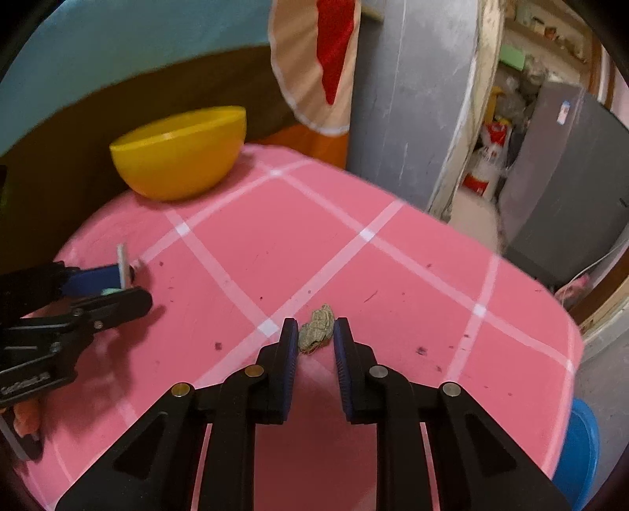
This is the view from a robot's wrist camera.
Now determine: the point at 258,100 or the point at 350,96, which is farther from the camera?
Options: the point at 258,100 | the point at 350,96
the point at 350,96

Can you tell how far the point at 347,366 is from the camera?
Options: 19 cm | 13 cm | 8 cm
8 cm

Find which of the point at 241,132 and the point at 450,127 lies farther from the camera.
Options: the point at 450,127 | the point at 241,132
the point at 450,127

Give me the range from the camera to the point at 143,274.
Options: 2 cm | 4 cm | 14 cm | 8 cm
14 cm

